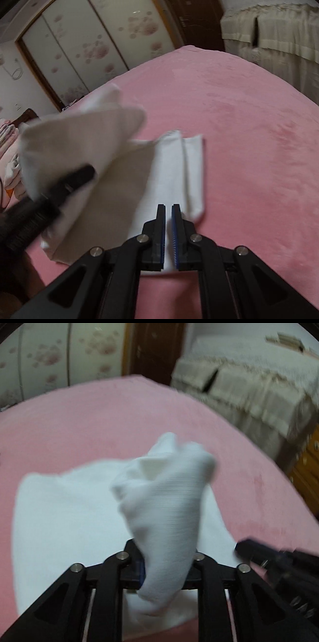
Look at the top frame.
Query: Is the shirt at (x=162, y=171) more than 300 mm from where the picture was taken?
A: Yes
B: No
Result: B
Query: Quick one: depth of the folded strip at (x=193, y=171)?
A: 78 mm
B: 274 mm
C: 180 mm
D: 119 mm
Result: C
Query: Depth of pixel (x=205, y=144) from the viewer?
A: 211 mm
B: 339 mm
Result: A
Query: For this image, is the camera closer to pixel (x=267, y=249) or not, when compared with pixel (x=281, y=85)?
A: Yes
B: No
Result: A
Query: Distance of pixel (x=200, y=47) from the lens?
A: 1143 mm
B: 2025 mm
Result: B
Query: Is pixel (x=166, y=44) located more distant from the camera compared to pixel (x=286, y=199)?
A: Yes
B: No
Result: A
